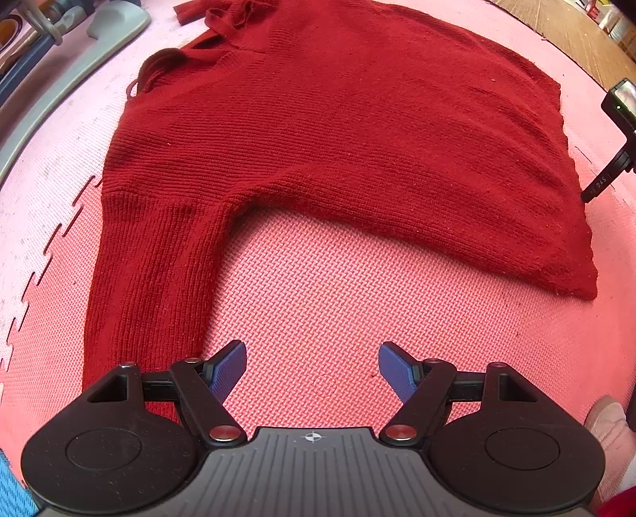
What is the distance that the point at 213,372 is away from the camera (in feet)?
0.316

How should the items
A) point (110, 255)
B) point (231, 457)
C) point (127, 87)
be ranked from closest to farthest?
point (231, 457)
point (110, 255)
point (127, 87)

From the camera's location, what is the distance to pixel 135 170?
0.285 m

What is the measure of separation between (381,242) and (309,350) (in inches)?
5.02

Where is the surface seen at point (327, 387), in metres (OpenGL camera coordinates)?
(0.009, -0.111, -0.260)

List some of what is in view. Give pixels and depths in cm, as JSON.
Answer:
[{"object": "red knit sweater", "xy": [338, 138], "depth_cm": 31.4}]

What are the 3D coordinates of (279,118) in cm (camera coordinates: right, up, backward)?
(-4.5, 17.7, -31.9)

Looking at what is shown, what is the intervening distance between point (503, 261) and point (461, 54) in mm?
371

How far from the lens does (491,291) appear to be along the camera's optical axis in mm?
286

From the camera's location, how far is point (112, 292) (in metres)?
0.258

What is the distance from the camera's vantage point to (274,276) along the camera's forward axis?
0.924ft

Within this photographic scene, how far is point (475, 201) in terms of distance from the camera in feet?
0.969

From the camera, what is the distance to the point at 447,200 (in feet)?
0.981

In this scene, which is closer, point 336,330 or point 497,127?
point 336,330

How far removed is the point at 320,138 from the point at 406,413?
1.015 feet

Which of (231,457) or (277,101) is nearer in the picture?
(231,457)

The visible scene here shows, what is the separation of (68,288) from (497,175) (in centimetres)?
55.3

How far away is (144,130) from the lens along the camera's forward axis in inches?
11.77
